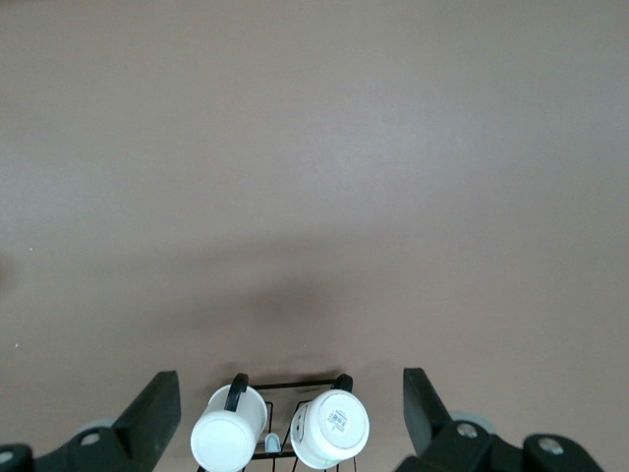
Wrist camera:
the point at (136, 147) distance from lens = 607 mm
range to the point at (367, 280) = 627 mm
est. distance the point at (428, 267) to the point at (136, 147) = 510 mm
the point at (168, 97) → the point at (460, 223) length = 505 mm
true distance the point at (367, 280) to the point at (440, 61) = 361 mm
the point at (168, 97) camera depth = 596 mm
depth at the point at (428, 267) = 622 mm
